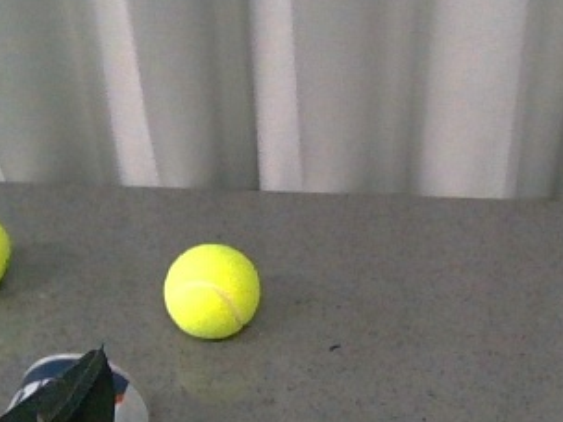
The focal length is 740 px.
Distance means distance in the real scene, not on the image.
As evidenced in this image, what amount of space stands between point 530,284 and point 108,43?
1.401 feet

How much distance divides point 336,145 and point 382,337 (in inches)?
9.46

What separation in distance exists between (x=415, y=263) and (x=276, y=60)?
0.223 metres

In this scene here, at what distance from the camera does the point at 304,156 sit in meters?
0.716

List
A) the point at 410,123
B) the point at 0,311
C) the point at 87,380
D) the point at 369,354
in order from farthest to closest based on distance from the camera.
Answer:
the point at 410,123 > the point at 0,311 > the point at 369,354 > the point at 87,380

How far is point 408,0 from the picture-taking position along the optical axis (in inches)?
25.81

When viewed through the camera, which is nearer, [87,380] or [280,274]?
[87,380]

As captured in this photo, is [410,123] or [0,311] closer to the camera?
[0,311]

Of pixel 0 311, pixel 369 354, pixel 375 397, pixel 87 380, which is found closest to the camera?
pixel 87 380

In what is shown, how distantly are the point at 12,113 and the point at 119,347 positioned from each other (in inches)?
12.11

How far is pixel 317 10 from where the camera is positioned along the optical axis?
2.100 ft

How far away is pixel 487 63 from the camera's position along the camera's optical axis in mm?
656

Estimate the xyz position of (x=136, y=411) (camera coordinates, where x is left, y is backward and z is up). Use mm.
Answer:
(89, -467, -125)

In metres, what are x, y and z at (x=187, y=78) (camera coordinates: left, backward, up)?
(0.086, -0.702, 0.124)

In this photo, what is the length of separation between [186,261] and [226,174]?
0.830 ft

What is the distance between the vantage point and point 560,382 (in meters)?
0.486

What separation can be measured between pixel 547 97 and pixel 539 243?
5.81 inches

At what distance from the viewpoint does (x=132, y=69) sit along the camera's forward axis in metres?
0.688

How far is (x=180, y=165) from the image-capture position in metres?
0.743

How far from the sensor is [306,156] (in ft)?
2.339

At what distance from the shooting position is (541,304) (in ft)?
1.847

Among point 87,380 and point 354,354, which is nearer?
point 87,380

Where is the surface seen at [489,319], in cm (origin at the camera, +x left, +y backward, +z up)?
(-15.9, -54.9, -8.3)
